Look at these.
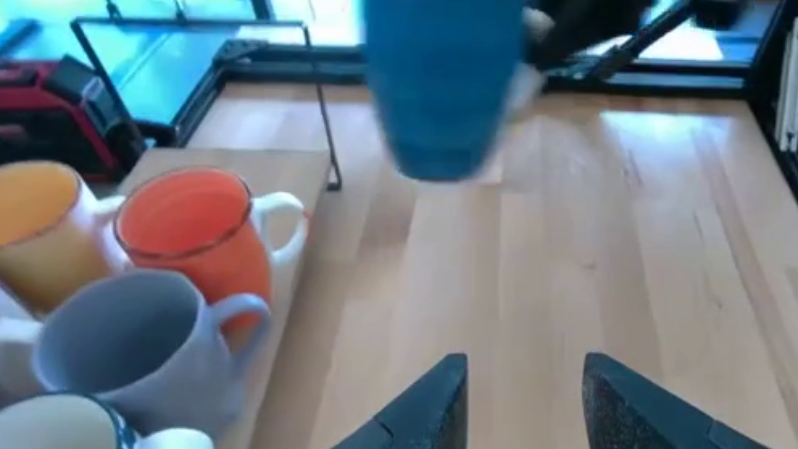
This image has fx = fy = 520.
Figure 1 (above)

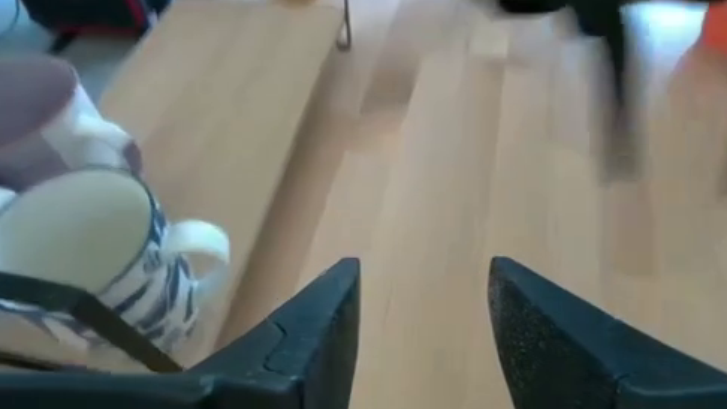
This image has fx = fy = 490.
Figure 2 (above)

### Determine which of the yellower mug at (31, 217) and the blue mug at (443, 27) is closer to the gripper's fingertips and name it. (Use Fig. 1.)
the blue mug

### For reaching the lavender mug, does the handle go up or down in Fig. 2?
up

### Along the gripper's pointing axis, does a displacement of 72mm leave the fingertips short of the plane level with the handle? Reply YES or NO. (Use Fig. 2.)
YES

